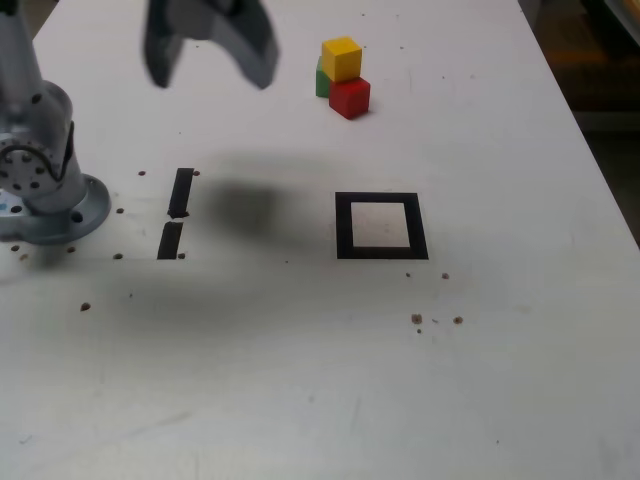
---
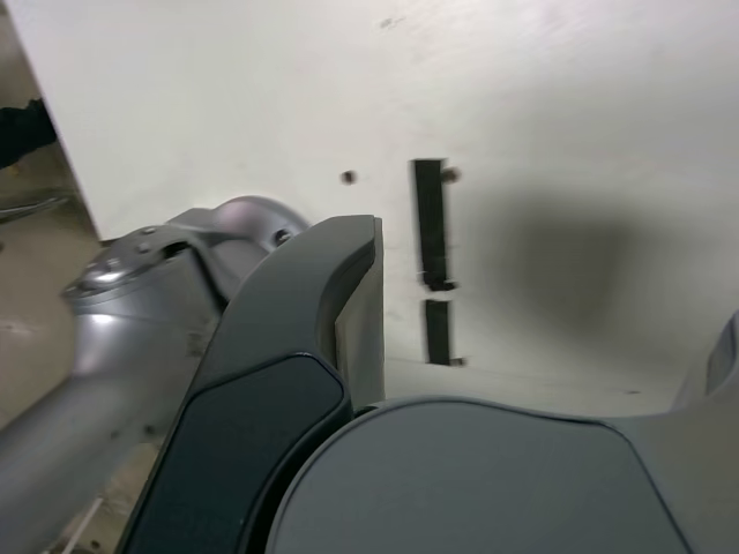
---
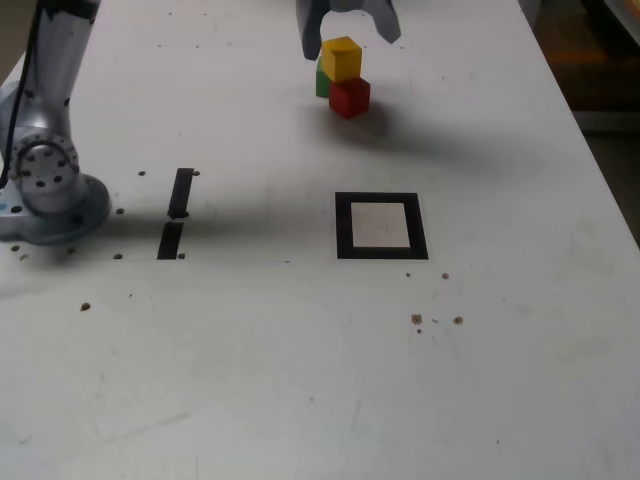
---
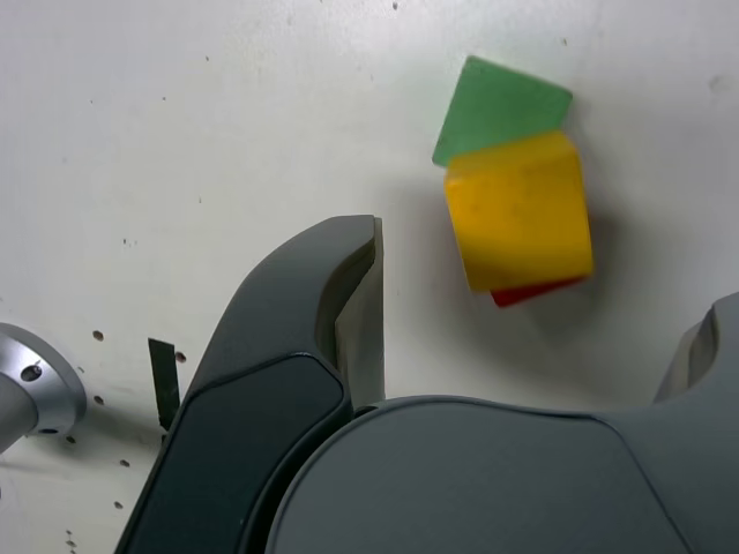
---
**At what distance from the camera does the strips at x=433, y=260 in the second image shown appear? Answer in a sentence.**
The estimated depth of the strips at x=433, y=260 in the second image shown from the camera is 28.5 centimeters.

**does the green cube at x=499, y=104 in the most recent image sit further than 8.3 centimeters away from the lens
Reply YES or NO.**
YES

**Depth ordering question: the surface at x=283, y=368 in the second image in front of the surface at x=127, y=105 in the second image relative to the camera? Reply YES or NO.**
YES

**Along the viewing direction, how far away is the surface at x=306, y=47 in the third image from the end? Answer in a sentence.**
The camera sees the surface at x=306, y=47 in the third image from the end at a depth of 24.8 centimeters.

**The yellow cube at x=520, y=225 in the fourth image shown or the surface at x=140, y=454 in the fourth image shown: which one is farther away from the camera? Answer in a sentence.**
Between the yellow cube at x=520, y=225 in the fourth image shown and the surface at x=140, y=454 in the fourth image shown, the object deeper in the scene is the surface at x=140, y=454 in the fourth image shown.

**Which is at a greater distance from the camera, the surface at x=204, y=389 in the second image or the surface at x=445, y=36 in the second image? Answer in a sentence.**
Comparing how far the surface at x=204, y=389 in the second image and the surface at x=445, y=36 in the second image are from the camera, the farther is the surface at x=445, y=36 in the second image.

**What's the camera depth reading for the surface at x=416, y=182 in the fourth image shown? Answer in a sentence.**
The scene depth at the surface at x=416, y=182 in the fourth image shown is 22.1 centimeters.

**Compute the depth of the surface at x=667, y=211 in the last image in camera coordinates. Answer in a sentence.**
In camera coordinates, the surface at x=667, y=211 in the last image has a depth of 20.1 centimeters.

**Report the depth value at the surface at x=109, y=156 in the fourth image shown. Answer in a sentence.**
The image puts the surface at x=109, y=156 in the fourth image shown at a depth of 25.5 centimeters.

